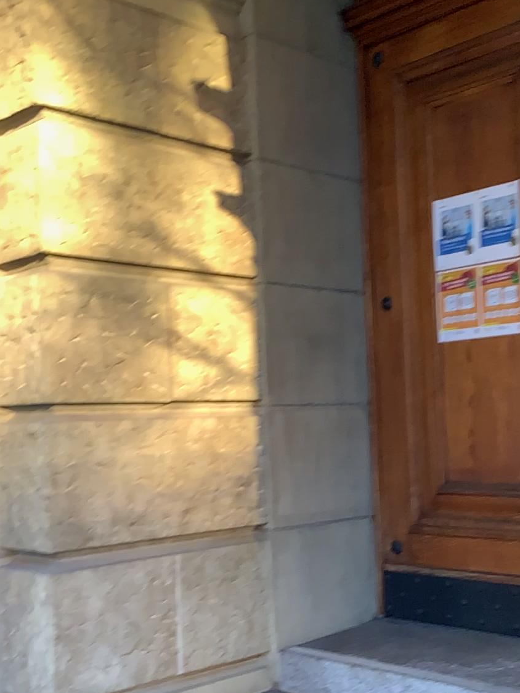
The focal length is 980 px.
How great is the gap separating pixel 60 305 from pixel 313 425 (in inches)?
50.7

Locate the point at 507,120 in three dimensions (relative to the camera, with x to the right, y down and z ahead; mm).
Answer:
(993, -904, 3941)

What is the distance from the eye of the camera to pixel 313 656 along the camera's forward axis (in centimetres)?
382

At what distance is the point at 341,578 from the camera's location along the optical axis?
4.22 m

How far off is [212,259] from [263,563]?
1.24 meters

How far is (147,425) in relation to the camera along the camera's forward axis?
363cm

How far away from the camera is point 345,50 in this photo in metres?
4.51

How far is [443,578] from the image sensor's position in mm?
4085

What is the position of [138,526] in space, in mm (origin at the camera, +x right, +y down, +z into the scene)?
(-444, 660, 3573)

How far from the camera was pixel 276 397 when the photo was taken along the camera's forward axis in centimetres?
405

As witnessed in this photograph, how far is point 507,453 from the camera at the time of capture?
12.7 feet

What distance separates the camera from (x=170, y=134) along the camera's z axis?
3.84 meters

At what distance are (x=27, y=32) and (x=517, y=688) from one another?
2823 mm

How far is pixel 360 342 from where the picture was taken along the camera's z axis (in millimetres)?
4427

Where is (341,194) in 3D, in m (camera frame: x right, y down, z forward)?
(0.37, -0.68, 4.42)

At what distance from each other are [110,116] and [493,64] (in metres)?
1.56
